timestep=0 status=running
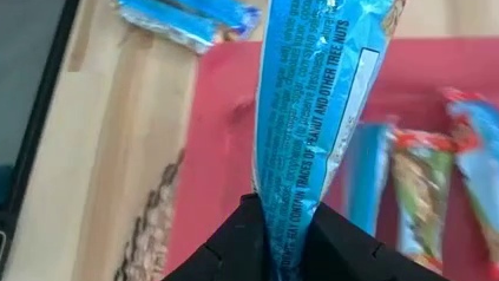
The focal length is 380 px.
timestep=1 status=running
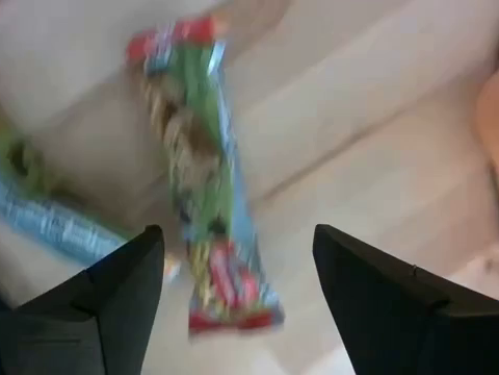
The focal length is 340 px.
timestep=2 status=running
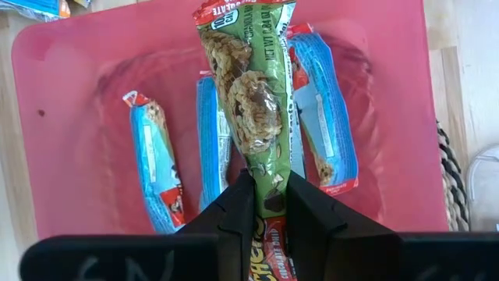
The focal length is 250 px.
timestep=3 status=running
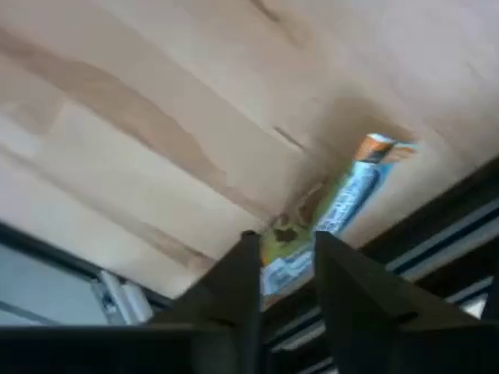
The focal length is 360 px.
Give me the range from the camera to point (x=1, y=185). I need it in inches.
7.5
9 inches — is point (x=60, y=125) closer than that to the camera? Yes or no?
Yes.
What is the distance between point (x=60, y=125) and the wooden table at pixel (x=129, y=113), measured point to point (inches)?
1.3
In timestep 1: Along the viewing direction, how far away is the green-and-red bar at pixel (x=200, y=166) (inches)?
5.0
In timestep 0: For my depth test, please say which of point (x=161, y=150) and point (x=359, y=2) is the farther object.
point (x=161, y=150)
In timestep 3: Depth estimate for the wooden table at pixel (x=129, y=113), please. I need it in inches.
6.4
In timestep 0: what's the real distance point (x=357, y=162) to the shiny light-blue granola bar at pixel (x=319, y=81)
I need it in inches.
7.9
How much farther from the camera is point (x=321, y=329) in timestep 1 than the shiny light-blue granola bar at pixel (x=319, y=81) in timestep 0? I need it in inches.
3.8
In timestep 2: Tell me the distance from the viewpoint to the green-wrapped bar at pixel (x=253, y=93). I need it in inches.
3.4
